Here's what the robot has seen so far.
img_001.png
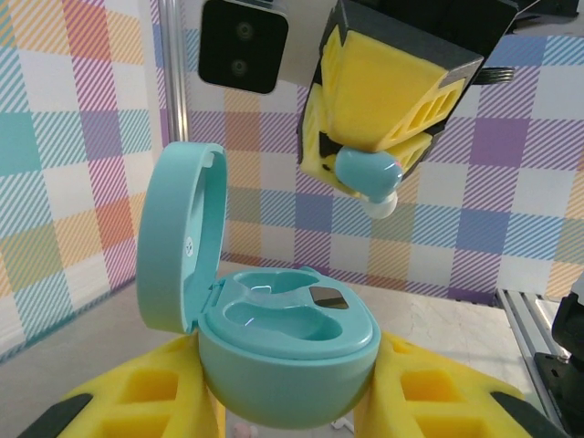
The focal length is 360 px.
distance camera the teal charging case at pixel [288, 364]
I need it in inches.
2.3 in
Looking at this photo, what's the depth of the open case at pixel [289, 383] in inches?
2.4 in
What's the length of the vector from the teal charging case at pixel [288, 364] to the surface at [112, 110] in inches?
29.7 in
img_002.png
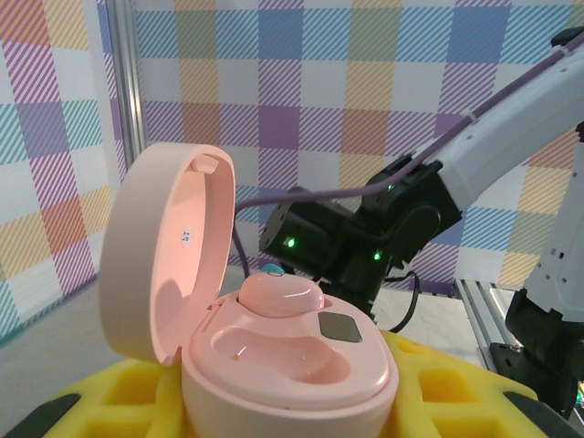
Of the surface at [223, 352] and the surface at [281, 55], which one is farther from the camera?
the surface at [281, 55]
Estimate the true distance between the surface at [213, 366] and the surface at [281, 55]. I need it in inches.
28.8 in
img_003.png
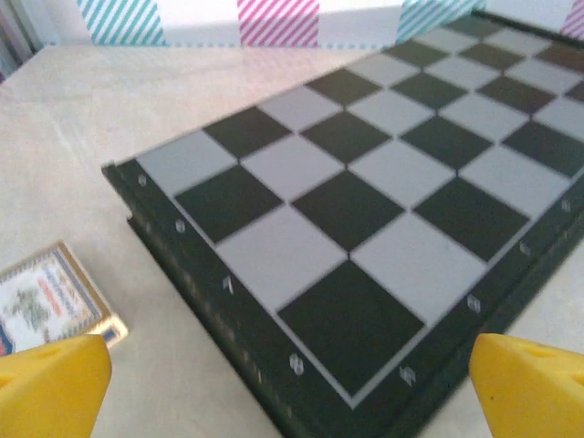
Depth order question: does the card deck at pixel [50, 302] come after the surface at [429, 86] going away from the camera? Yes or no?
no
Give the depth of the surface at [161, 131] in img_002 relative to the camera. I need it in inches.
32.0 in
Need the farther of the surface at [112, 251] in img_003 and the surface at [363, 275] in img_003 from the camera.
the surface at [112, 251] in img_003
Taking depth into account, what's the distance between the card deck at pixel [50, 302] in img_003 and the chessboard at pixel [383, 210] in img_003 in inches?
6.2 in
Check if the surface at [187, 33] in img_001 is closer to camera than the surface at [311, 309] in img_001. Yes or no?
no
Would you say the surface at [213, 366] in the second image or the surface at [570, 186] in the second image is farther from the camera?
the surface at [570, 186] in the second image
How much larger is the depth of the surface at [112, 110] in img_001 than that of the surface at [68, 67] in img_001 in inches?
3.9 in
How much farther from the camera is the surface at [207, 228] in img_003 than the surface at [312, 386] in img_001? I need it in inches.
3.8 in
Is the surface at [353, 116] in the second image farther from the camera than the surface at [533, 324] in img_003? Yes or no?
yes
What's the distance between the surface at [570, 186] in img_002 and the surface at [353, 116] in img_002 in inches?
16.2 in
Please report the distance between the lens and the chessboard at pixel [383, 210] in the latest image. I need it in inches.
6.5 in
